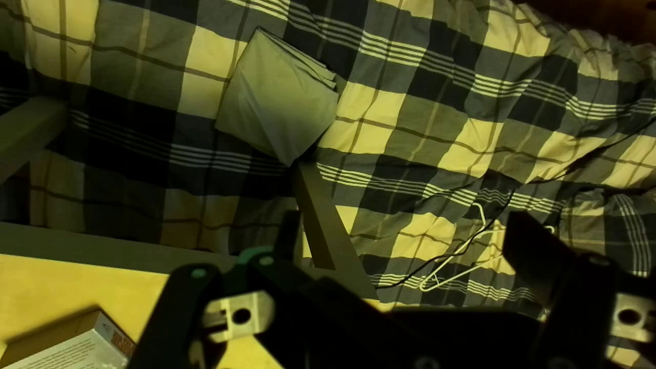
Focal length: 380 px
real distance the point at x=249, y=20 to the folded cloth at x=282, y=102	152 millimetres
which nearer the point at x=118, y=295 vs the point at x=485, y=56	the point at x=118, y=295
the point at x=40, y=234 camera distance	387 millimetres
the folded cloth at x=282, y=102 z distance from camera	714 millimetres
distance from camera to the point at x=412, y=20	719 millimetres
measured depth of the point at x=639, y=245	916 millimetres
